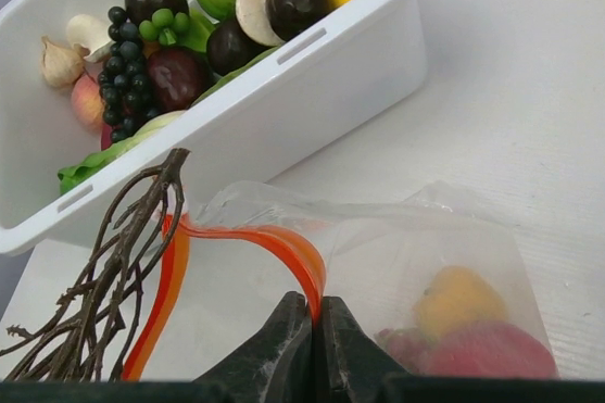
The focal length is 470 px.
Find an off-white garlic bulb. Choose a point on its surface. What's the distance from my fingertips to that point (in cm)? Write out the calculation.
Where the fingertips would meet: pixel (313, 306), depth ~ 14.9 cm
Off-white garlic bulb: pixel (61, 64), depth ~ 52.6 cm
Forward = object depth - fingertip depth = 52.6 - 14.9 = 37.7 cm
Right of the fingertips ~ -29.2 cm
Down from the fingertips ~ -22.7 cm
Total distance = sqrt(forward**2 + right**2 + down**2) = sqrt(37.7**2 + (-29.2)**2 + (-22.7)**2) = 52.8 cm
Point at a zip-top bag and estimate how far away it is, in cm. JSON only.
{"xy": [473, 246], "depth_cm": 36.8}
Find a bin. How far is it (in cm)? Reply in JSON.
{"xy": [320, 78], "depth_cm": 35.2}
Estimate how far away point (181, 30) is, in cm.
48.9
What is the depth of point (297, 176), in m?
0.462
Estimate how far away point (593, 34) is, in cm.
38.4
